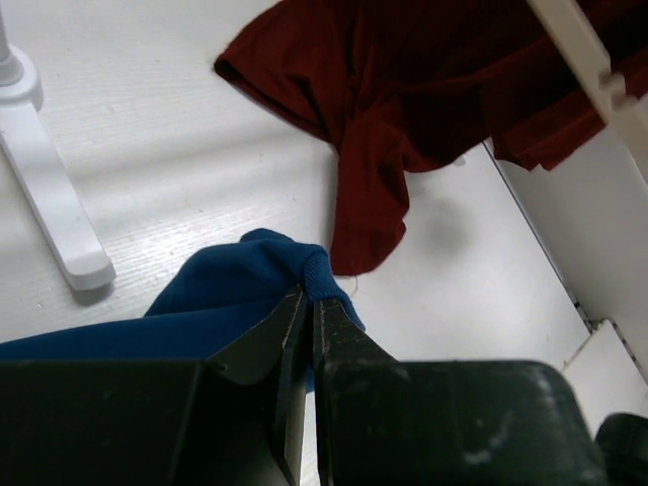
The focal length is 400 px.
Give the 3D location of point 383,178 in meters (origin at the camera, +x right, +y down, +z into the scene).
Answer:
(0.061, -0.076, 0.433)

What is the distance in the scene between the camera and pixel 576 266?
641mm

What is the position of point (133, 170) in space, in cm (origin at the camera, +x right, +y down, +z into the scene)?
(-17.2, -7.0, 35.0)

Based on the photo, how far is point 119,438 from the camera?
0.030m

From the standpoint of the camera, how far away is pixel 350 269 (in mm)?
417

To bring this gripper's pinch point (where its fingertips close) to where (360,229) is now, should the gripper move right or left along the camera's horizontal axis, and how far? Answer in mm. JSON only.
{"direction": "right", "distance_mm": 41}

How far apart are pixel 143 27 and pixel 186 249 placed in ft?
0.798

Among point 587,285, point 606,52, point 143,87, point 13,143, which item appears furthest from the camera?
point 587,285

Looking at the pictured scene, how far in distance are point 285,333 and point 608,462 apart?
41.2 cm

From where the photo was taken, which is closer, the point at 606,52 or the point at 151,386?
the point at 151,386

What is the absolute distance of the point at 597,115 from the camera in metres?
0.352

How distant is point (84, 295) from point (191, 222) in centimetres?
10.5

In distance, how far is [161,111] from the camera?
38.2 cm

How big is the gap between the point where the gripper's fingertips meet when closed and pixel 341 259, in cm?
26.3

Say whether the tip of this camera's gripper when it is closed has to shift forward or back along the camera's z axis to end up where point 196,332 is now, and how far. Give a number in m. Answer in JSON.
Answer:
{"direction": "forward", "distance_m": 0.022}

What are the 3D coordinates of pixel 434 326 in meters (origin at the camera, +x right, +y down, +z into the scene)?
(0.125, 0.090, 0.459)

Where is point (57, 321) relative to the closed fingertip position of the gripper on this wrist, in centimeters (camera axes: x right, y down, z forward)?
(-19.2, 3.7, 13.8)

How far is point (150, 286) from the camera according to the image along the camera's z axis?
32.6 cm

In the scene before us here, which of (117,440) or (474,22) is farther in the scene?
(474,22)

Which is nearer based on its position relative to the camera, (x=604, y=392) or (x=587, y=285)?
(x=604, y=392)

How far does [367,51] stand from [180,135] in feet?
0.918

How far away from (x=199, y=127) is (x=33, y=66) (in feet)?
0.450

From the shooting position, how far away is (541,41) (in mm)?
354

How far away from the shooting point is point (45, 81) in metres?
0.339

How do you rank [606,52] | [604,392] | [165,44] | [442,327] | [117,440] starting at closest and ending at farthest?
[117,440], [606,52], [165,44], [442,327], [604,392]

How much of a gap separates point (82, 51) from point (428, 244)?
420 millimetres

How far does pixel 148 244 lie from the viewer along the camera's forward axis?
33.6 cm
